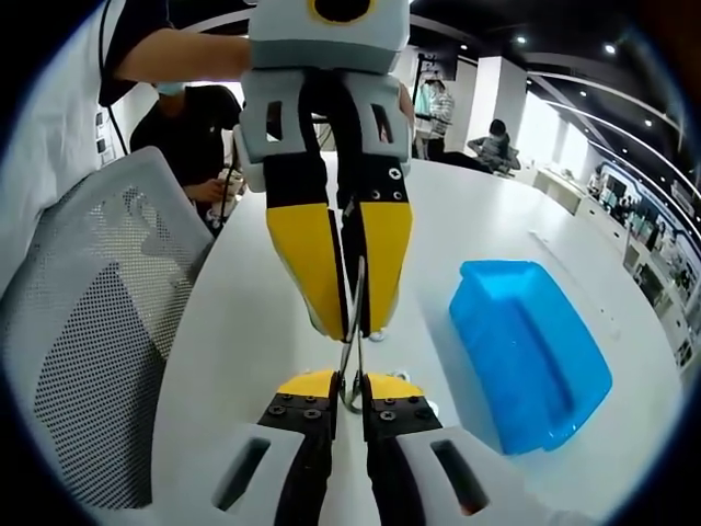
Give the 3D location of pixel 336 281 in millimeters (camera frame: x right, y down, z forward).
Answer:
(-5, 4, 74)

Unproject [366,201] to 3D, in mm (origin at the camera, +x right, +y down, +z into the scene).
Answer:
(5, -24, 80)

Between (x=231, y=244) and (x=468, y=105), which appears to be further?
(x=468, y=105)

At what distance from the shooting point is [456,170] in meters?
0.68

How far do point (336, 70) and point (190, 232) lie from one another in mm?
247

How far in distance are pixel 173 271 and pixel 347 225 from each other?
0.747 feet

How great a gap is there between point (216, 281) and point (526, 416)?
291mm

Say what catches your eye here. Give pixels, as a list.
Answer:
- thin metal tweezers (351, 351)

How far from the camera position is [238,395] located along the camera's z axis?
13.1cm

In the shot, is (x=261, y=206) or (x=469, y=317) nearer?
(x=469, y=317)

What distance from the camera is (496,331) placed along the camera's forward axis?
0.14 m

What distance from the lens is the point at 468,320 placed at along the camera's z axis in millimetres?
177

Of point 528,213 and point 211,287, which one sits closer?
point 211,287

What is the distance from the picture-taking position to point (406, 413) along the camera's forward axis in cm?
7.0

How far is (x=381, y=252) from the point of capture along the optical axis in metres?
0.08

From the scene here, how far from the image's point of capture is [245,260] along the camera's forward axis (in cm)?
23.9

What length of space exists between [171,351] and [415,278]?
9.79 inches

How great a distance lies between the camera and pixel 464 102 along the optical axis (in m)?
2.98
